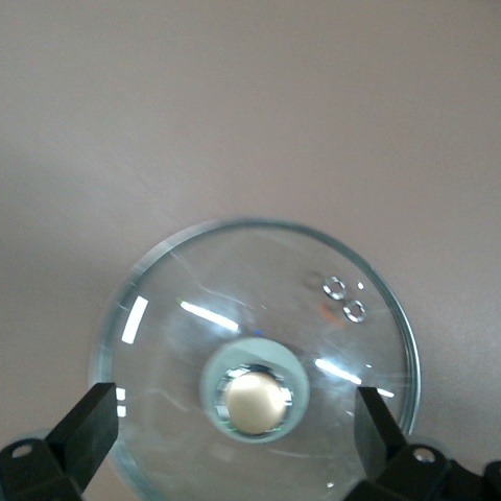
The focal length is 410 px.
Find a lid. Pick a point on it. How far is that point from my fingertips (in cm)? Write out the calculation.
Where the fingertips would meet: pixel (236, 407), depth ≈ 16.4 cm
Lid: pixel (245, 329), depth ≈ 30.7 cm
Ahead = object depth − fingertip depth = 30.7 − 16.4 = 14.3 cm
Right of the fingertips ≈ -0.2 cm
Down from the fingertips ≈ -0.6 cm
Distance = √(ahead² + right² + down²) = √(14.3² + (-0.2)² + (-0.6)²) = 14.3 cm
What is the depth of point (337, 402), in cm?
30.4
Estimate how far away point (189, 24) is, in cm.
31.6
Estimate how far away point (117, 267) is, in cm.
30.9
